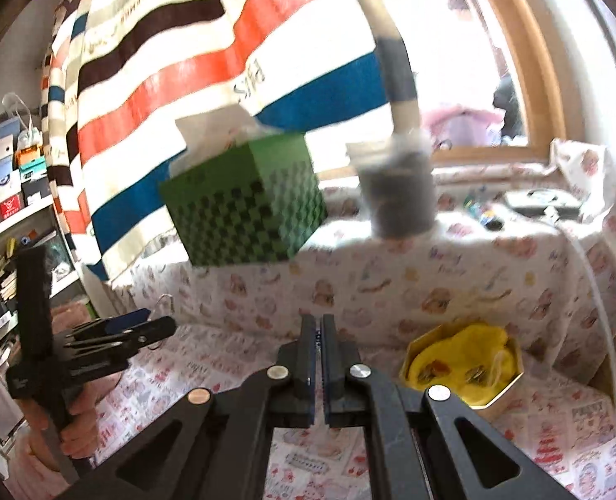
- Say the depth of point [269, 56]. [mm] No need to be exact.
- 242 millimetres
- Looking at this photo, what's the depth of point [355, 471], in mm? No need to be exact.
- 157 millimetres
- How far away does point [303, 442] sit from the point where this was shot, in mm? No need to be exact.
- 200 millimetres
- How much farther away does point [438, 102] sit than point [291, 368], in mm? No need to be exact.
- 229 millimetres
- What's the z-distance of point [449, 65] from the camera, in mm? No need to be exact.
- 279 millimetres
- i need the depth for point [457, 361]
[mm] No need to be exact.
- 218 millimetres
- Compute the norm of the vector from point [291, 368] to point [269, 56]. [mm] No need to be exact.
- 322 millimetres
